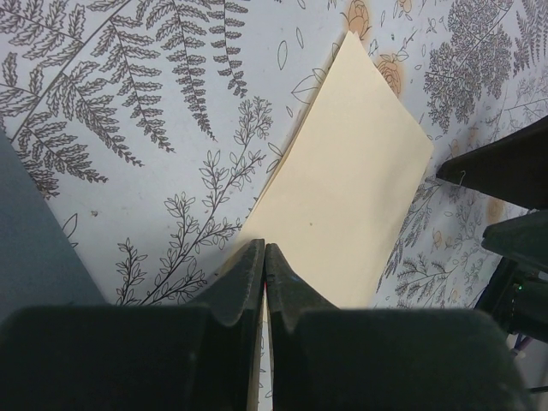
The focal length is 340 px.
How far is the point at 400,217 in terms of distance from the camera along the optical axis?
0.22 metres

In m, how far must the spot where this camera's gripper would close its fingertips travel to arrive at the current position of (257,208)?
0.02

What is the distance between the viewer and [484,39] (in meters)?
0.26

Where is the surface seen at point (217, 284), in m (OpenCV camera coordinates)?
(-0.014, 0.021, 0.094)

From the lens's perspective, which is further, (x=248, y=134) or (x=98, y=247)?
(x=248, y=134)

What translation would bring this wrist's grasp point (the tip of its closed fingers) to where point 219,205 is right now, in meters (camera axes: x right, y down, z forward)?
(-0.018, -0.019, -0.011)

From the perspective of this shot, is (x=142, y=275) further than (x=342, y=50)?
No

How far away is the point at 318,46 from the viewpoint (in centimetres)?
15.8

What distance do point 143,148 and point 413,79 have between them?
0.17 m

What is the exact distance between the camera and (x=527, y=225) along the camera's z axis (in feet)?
0.50

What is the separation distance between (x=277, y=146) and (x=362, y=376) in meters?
0.13

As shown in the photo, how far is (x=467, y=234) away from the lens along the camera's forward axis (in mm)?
284

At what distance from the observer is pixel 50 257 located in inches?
4.10

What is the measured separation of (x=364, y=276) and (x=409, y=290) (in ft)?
0.19

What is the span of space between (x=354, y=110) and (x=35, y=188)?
0.15 m

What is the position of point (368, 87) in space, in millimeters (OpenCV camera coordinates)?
(55, -66, 183)

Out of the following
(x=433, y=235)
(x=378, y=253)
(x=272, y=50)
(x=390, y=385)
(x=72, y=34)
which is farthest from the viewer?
(x=433, y=235)

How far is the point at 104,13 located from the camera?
0.10 metres

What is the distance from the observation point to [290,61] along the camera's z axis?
15.0 centimetres

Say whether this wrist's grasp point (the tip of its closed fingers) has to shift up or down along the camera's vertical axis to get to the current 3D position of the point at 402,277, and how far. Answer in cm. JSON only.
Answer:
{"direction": "down", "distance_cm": 3.0}

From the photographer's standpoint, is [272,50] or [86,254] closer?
[86,254]

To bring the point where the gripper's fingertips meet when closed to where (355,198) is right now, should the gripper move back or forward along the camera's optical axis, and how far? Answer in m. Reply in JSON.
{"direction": "forward", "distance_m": 0.039}

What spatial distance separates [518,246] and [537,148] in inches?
3.96

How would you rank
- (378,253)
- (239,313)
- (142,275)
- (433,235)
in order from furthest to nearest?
1. (433,235)
2. (378,253)
3. (142,275)
4. (239,313)

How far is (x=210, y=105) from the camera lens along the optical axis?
0.13 m

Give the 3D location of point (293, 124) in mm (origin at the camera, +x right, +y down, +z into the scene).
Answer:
(12, -39, 156)
